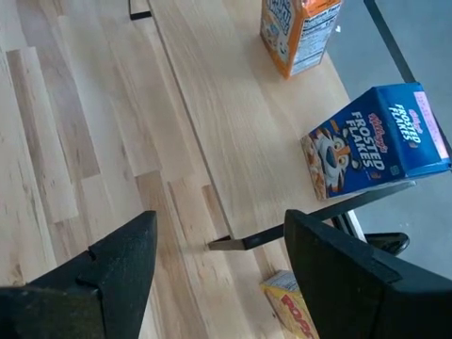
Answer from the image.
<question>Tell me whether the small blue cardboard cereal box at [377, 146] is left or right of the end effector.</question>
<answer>Right</answer>
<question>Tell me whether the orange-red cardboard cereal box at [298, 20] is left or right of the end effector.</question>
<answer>Right</answer>
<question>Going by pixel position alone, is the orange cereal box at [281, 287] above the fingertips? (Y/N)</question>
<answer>N</answer>
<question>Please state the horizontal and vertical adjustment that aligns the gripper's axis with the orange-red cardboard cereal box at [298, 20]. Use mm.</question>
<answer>Right 82mm, then up 86mm</answer>
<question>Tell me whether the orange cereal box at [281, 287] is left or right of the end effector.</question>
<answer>Right</answer>
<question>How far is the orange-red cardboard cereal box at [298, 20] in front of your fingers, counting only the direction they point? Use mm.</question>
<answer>211mm</answer>
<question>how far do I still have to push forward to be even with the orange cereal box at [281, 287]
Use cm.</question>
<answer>20.9cm</answer>
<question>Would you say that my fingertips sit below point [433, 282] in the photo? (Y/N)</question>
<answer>N</answer>
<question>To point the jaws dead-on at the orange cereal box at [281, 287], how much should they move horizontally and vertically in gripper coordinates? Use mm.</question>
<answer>Right 96mm, then down 216mm</answer>
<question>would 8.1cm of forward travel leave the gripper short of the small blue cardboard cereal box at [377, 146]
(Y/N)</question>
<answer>Y</answer>
